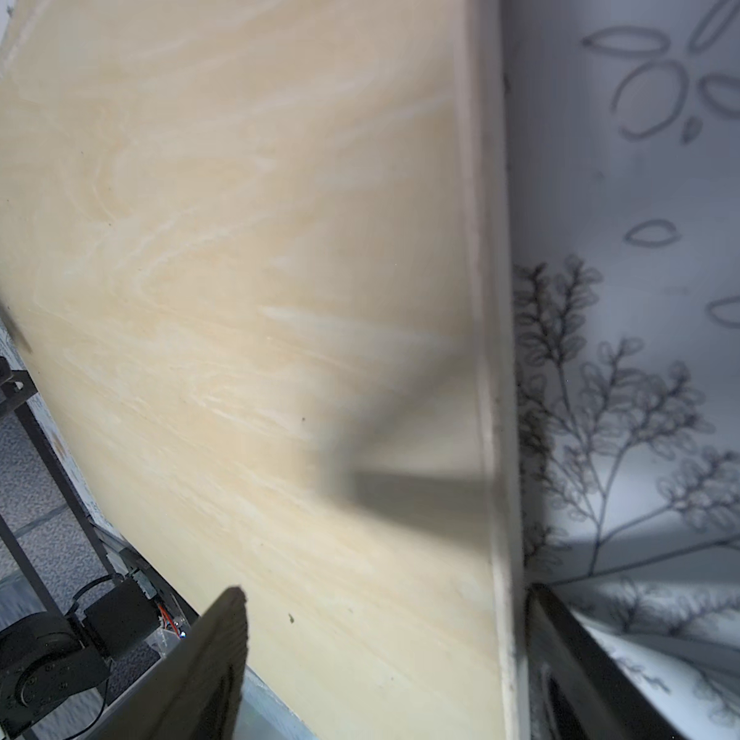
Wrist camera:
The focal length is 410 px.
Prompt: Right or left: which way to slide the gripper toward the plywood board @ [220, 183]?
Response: left

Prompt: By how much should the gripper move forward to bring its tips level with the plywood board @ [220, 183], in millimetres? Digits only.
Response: 35

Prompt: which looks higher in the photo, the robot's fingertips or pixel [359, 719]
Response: the robot's fingertips

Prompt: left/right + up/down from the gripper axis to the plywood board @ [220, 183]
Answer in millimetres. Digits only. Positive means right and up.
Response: (-36, 82)

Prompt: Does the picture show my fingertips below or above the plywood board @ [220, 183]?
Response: below

